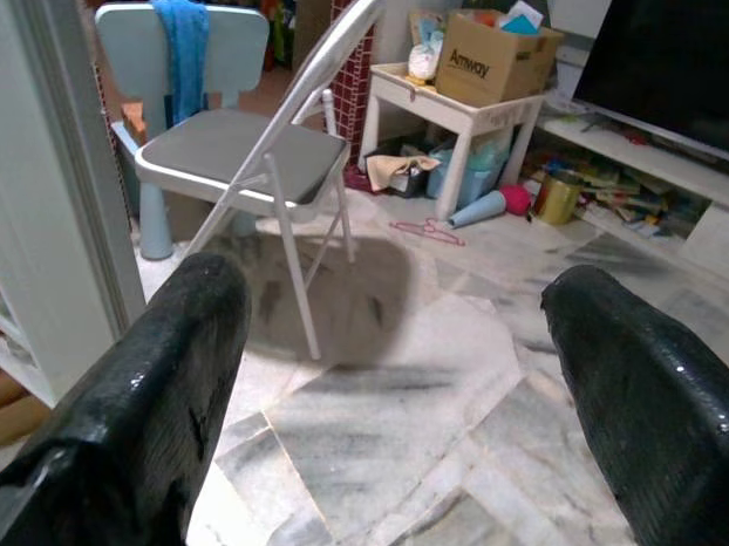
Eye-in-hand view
What distance separates point x=310, y=505 from the camera?
Answer: 83.0 cm
What distance separates the small light blue chair seen at x=145, y=41 from the camera?
Answer: 97.5 cm
What distance separates the little white table seen at x=462, y=113 from the camera?
Answer: 145.6 cm
What distance separates point x=104, y=141 from the camera?
Answer: 44.2 cm
What distance separates point x=188, y=356 from the camera?
Answer: 6.8 cm
What distance separates the blue cloth seen at x=183, y=48 from the camera?
Answer: 99.8 cm
Need depth of point x=393, y=391 from the camera.
Answer: 103.2 cm
Is the distance from the camera to point x=709, y=386 greater than the distance to point x=192, y=124? Answer yes or no.
Answer: no
